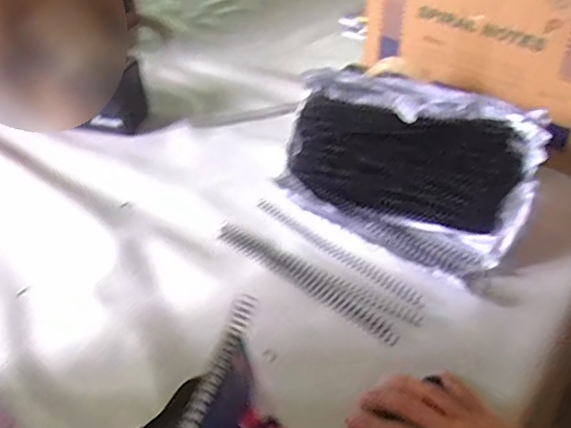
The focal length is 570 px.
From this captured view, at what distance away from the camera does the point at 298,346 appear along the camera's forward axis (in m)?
0.508

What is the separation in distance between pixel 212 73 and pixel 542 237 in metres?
0.553

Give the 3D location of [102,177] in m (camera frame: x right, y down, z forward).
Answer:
(-0.231, -0.046, 0.714)

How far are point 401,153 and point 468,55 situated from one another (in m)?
0.196

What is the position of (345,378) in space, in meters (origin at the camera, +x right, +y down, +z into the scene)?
(0.052, 0.141, 0.483)

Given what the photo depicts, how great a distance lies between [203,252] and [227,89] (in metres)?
0.365

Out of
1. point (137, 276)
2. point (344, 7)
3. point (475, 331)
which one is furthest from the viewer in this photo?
point (344, 7)

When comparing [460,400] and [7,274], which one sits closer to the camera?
[460,400]

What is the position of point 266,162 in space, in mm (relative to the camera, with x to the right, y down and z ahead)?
(-23, -63, 685)

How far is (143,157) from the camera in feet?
2.463

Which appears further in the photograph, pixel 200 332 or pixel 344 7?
pixel 344 7

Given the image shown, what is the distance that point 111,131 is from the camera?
0.777m

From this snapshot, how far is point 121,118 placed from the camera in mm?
778

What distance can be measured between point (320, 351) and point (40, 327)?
264mm

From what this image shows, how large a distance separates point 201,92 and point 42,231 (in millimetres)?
353

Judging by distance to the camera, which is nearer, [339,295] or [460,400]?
[460,400]

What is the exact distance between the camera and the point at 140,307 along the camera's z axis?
553 millimetres

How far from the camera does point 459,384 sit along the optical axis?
18.18 inches

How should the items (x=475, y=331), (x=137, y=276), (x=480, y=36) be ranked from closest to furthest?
(x=475, y=331), (x=137, y=276), (x=480, y=36)

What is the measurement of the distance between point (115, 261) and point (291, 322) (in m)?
0.202

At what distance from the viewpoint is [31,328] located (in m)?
0.533

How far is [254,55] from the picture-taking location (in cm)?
98.5

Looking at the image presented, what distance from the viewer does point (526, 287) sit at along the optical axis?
54.6cm
